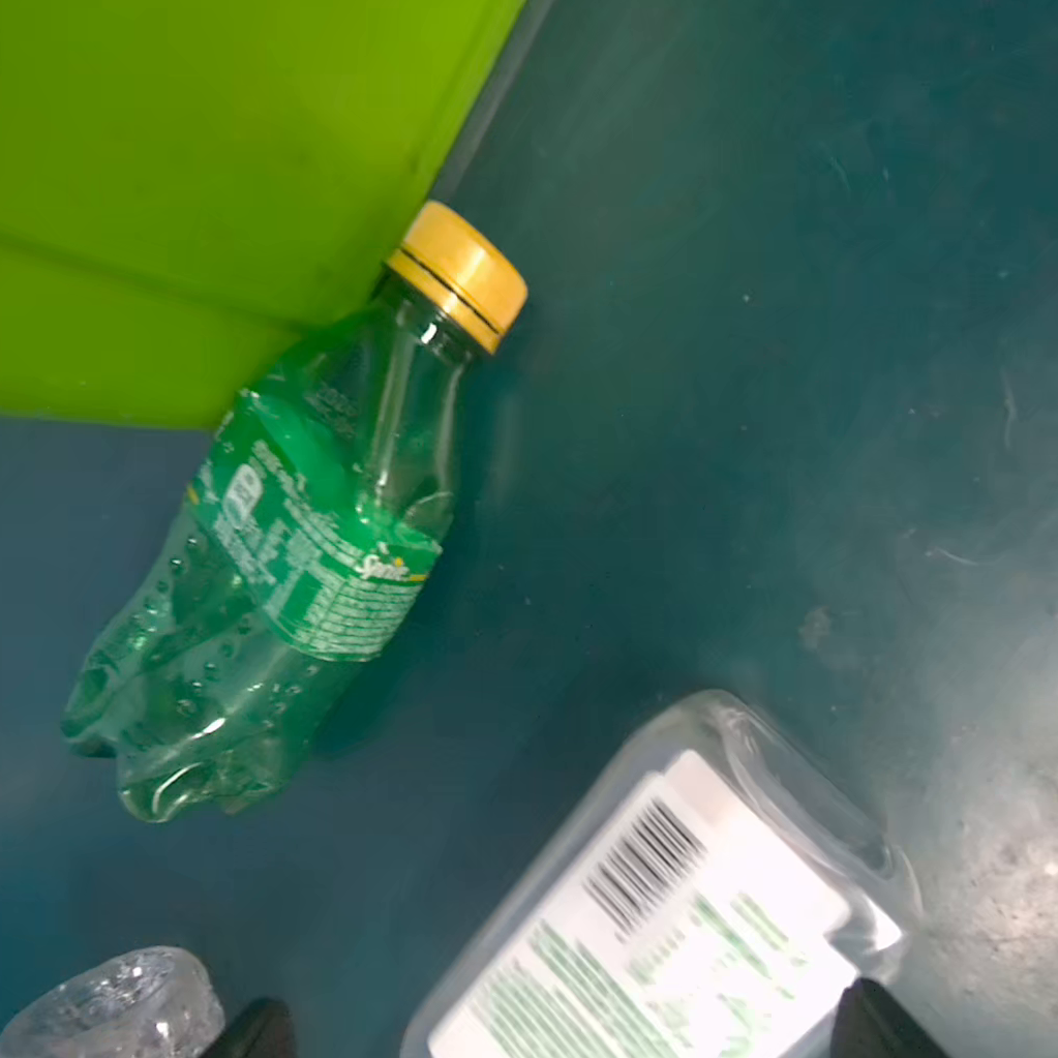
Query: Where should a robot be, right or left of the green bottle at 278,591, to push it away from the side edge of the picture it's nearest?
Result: left
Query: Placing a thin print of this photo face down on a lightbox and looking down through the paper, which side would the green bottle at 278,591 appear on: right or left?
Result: right
